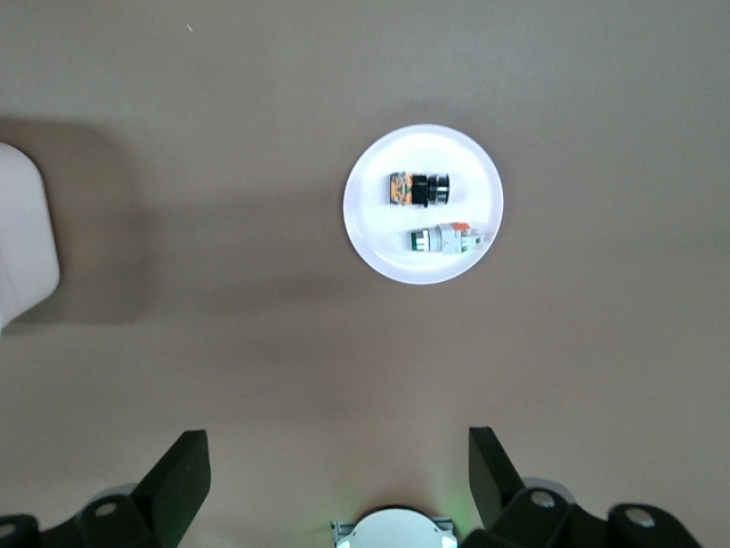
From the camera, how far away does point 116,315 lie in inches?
22.90

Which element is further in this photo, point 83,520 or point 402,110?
point 402,110

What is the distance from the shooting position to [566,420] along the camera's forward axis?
0.620m

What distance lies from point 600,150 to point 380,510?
23.11 inches

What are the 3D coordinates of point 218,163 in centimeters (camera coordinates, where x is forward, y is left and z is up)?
(51.8, 17.5, 13.2)

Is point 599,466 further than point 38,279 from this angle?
Yes

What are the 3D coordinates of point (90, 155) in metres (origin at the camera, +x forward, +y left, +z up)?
(0.517, 0.327, 0.142)

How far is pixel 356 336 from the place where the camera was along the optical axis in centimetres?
58.4

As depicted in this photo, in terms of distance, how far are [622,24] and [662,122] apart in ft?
0.383

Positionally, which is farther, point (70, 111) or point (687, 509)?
point (687, 509)

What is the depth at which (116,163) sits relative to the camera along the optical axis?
0.520 meters

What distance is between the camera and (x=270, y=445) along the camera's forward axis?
64.2 centimetres

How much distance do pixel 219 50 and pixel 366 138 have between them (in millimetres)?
186

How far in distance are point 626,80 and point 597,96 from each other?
0.034 meters

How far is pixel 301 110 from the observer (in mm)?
498

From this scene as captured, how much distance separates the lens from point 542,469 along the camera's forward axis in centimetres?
64.7

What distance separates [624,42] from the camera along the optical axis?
0.470 meters

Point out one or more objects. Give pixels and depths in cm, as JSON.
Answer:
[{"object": "white plate", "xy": [376, 246], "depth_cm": 53.9}, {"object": "orange switch", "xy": [419, 190], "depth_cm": 49.5}]
